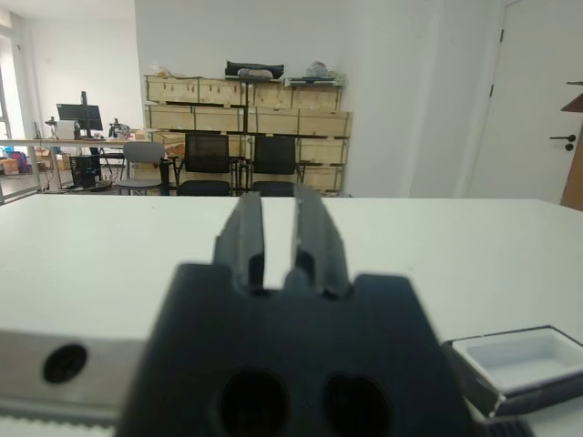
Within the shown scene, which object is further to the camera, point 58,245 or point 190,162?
point 190,162

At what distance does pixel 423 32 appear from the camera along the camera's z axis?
7.750 ft

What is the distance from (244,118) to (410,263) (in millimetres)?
2581

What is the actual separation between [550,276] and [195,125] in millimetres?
2730

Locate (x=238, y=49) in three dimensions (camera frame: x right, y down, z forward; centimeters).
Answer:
(-37.8, -172.0, 270.9)

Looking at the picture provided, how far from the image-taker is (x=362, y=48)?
2.492 metres

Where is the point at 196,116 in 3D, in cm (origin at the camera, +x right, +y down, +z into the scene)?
(-76.5, -100.3, 259.3)

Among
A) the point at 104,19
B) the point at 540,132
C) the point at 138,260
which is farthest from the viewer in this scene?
the point at 104,19

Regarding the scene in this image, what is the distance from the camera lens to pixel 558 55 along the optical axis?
5.852ft

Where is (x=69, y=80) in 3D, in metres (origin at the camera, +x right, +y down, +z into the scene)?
(-2.587, -1.753, 3.331)

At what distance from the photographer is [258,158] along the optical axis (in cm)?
260.9

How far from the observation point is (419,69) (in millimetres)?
2447

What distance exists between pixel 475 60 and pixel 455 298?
3012 millimetres

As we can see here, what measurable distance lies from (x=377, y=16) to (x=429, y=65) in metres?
0.636

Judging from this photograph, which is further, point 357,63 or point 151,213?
point 357,63

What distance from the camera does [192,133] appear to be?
2458mm

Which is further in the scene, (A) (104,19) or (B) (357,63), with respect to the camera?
(A) (104,19)

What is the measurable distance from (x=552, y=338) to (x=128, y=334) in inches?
12.98

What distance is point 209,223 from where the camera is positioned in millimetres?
477

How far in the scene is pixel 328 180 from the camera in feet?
9.544

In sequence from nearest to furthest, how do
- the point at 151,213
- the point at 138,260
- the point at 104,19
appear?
the point at 138,260, the point at 151,213, the point at 104,19

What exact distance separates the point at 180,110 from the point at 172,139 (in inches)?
11.20

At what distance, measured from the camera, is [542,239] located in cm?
46.3
